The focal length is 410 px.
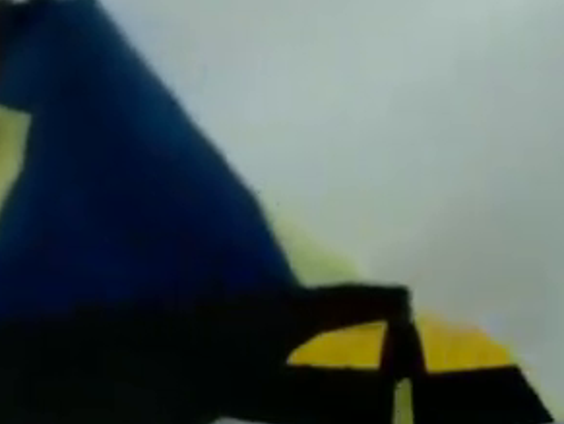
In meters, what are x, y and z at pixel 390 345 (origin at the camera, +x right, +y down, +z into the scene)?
(0.025, 0.033, 0.095)

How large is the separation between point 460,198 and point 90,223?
0.488ft

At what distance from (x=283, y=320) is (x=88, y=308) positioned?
0.220ft

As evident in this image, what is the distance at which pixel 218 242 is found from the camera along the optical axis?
0.136m

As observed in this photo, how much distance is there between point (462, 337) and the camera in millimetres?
95

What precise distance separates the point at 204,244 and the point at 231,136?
0.150 ft

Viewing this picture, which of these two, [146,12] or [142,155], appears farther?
[146,12]

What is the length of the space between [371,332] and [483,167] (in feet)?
0.365

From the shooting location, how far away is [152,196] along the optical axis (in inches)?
5.29

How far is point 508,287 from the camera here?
0.163 metres

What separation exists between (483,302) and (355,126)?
94 millimetres

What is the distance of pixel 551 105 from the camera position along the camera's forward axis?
0.189 meters

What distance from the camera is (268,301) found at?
134 mm

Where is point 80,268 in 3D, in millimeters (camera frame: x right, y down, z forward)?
(-70, 21, 129)

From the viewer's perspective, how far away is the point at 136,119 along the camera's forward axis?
0.136 m

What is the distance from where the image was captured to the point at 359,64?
0.172 meters

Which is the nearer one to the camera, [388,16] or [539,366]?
[539,366]

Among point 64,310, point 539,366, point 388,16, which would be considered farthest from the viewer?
point 388,16

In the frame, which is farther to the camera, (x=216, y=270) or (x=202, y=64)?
(x=202, y=64)

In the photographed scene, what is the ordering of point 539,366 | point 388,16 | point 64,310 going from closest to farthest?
point 64,310 → point 539,366 → point 388,16

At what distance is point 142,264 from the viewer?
5.19 inches

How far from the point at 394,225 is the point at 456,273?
0.114ft

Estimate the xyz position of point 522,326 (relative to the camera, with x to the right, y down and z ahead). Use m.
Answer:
(0.105, 0.057, 0.161)
